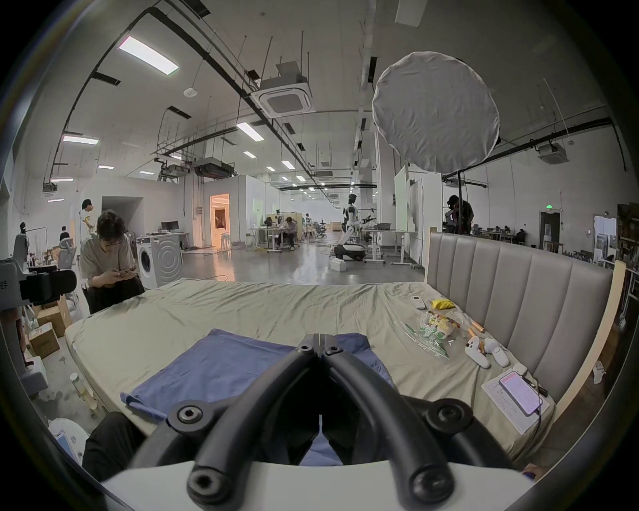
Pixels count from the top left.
(1) Which of the two, the spot at pixel column 288, row 243 or the spot at pixel column 318, row 203, is further from the camera?
Solution: The spot at pixel column 318, row 203 is more distant.
(2) Which of the two, the spot at pixel column 314, row 187 or the spot at pixel column 222, row 165, is further from the camera?
Solution: The spot at pixel column 314, row 187 is more distant.
(3) Which of the two, the spot at pixel column 290, row 277 or the spot at pixel column 167, row 173, is further from the camera?
Solution: The spot at pixel column 167, row 173 is more distant.
(4) Please give distance of the spot at pixel column 222, row 165 from the spot at pixel column 314, row 187. [meters]
Solution: They're about 3.95 m apart.
(5) Tell me the distance between the camera and the spot at pixel column 293, row 204. [meters]
Solution: Estimated at 7.80 m.
